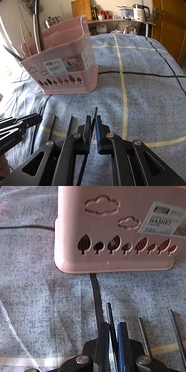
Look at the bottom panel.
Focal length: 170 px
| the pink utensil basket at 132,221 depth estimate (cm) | 12.7 |
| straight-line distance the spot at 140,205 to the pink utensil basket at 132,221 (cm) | 1.6 |
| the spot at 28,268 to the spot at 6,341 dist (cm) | 7.5 |
